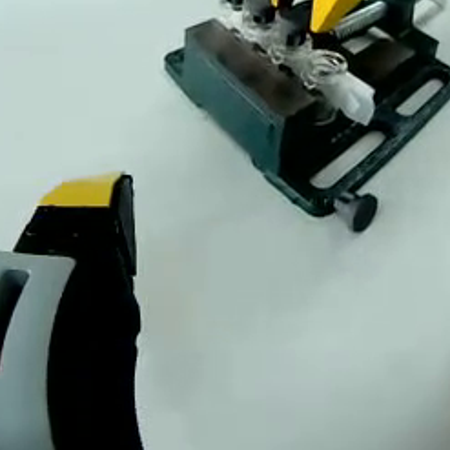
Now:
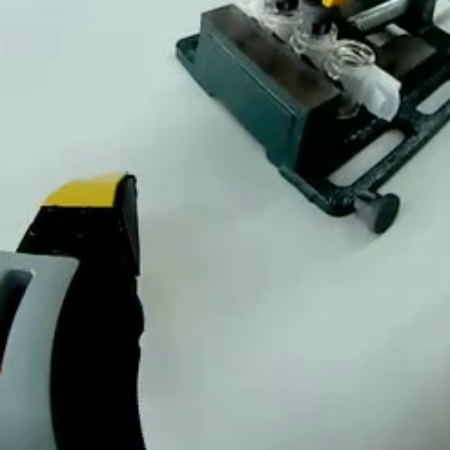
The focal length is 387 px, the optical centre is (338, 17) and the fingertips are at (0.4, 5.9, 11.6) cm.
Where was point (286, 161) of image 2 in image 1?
[270, 166]
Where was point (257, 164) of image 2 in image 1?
[243, 170]
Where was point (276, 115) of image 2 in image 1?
[256, 124]
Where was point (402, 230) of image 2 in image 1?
[382, 230]
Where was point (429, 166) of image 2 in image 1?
[409, 166]
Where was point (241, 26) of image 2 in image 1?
[222, 40]
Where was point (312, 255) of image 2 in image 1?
[297, 257]
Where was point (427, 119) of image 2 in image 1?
[406, 120]
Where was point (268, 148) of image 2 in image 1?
[253, 154]
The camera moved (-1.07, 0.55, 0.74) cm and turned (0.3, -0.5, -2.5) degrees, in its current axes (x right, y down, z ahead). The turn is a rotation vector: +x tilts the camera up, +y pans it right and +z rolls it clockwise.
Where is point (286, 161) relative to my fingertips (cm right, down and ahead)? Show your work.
Same point in image 1: (270, 166)
Lens distortion: too large to triangulate
Depth ≈ 15.6 cm
Right of the camera ≈ -2.2 cm
Down from the camera ≈ 6.1 cm
Offset = (right, down, depth) - fingertips = (-2.2, 6.1, 15.6) - (0.4, 5.9, 11.6) = (-2.6, 0.2, 4.0) cm
Between the fingers? no
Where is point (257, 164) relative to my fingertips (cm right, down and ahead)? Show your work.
Same point in image 1: (243, 170)
Lens distortion: too large to triangulate
Depth ≈ 16.2 cm
Right of the camera ≈ -3.6 cm
Down from the camera ≈ 6.6 cm
Offset = (right, down, depth) - fingertips = (-3.6, 6.6, 16.2) - (0.4, 5.9, 11.6) = (-4.0, 0.7, 4.6) cm
Between the fingers? no
